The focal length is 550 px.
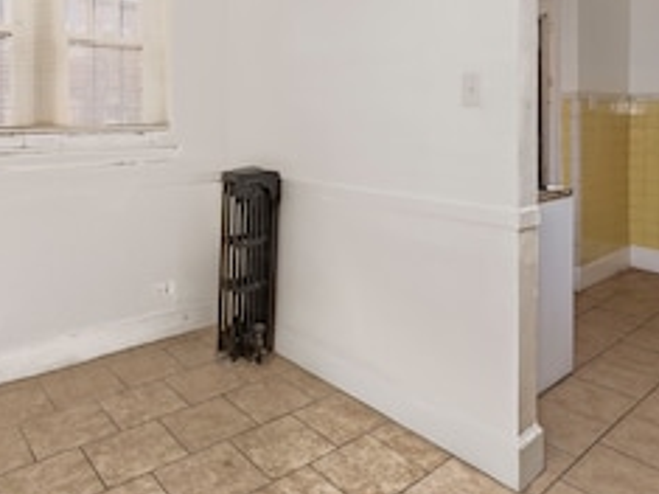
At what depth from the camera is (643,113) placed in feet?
15.2

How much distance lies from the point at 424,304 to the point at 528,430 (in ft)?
1.84

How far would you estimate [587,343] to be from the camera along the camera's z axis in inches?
134

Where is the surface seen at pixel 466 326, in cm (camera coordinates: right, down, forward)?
(51, 26, 223)

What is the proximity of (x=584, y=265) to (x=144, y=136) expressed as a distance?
11.1 ft

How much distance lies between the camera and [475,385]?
7.33 ft

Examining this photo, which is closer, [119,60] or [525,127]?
[525,127]

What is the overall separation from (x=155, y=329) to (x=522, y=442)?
6.72ft

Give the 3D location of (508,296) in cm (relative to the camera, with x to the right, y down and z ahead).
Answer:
(62, 13, 207)

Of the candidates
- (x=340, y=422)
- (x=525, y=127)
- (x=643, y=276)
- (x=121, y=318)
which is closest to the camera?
(x=525, y=127)

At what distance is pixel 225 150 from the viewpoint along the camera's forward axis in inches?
134

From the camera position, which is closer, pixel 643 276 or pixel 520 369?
pixel 520 369

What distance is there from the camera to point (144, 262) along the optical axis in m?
3.17

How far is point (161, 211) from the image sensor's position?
3186 mm

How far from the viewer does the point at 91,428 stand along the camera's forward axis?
2.44 metres

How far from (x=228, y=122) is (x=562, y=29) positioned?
8.25ft

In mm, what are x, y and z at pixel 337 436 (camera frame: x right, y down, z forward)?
(14, 720, 2445)

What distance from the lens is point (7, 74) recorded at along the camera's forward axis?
2550 mm

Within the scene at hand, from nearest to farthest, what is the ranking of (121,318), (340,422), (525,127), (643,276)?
(525,127), (340,422), (121,318), (643,276)

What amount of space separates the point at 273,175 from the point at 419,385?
1.28 m

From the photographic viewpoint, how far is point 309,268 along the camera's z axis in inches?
115

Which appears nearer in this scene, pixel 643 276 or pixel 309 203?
pixel 309 203

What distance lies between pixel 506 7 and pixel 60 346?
8.75 feet
